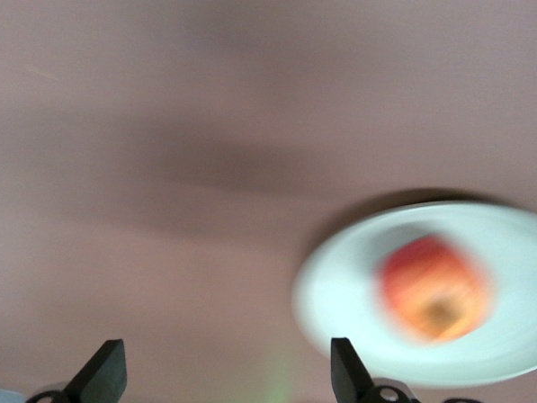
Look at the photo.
In the image seen by the wrist camera, must the arm shift upward or downward to aim at the green plate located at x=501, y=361?
down
Is the green plate found on the right side of the jaws from the camera's view? Yes or no?
yes
How far across, left or right, is the red-orange fruit from the jaws in millimeters? Use signs: + is right.
+149
